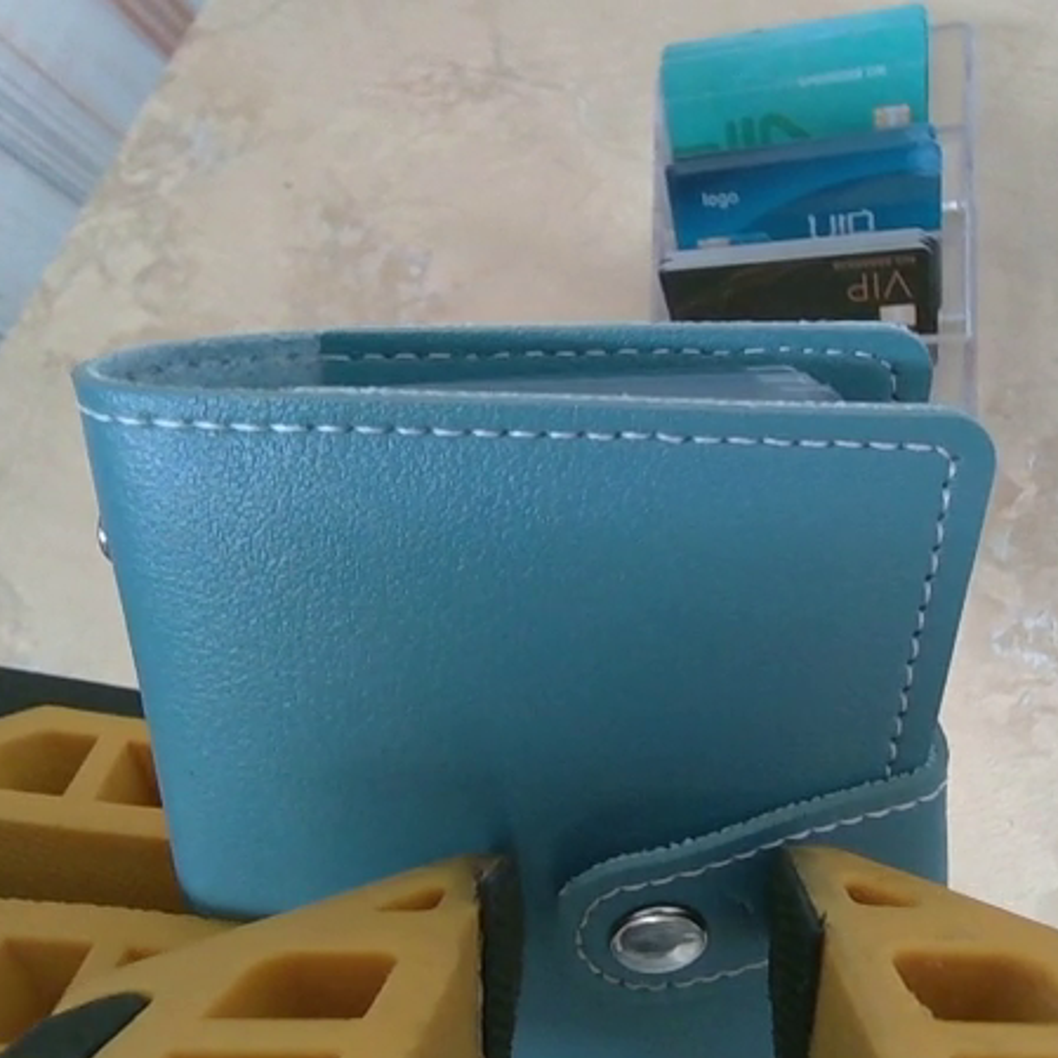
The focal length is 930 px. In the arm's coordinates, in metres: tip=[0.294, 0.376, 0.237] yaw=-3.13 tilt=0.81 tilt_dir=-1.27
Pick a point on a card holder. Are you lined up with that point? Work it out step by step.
Card holder: at (529, 613)
Going straight down, the gripper lands at: (646, 894)
Error right in the picture: about -0.004 m
Error up in the picture: about 0.024 m
Picture right, in the arm's axes = (cos(yaw), sin(yaw)) = (cos(-3.13), sin(-3.13)) = (-1.000, -0.012)
Picture up, in the arm's axes = (-sin(yaw), cos(yaw)) = (0.012, -1.000)
Move = error right * picture right + error up * picture up = -0.004 * (-1.000, -0.012) + 0.024 * (0.012, -1.000) = (0.004, -0.024) m
Target = tip + move = (0.294, 0.376) + (0.004, -0.024) = (0.298, 0.352) m
Distance to move = sqrt(0.004^2 + (-0.024)^2) = 0.024 m
Lined up (within 0.02 m)? 0.024 >= 0.02, so no
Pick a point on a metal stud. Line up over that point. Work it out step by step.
Metal stud: at (660, 941)
Going straight down, the gripper lands at: (646, 894)
Error right in the picture: about 0.001 m
Error up in the picture: about -0.004 m
Picture right, in the arm's axes = (cos(yaw), sin(yaw)) = (cos(-3.13), sin(-3.13)) = (-1.000, -0.012)
Picture up, in the arm's axes = (-sin(yaw), cos(yaw)) = (0.012, -1.000)
Move = error right * picture right + error up * picture up = 0.001 * (-1.000, -0.012) + (-0.004) * (0.012, -1.000) = (-0.001, 0.004) m
Target = tip + move = (0.294, 0.376) + (-0.001, 0.004) = (0.293, 0.380) m
Distance to move = sqrt((-0.001)^2 + 0.004^2) = 0.004 m
Lined up before moving (within 0.02 m)? 0.004 < 0.02, so yes
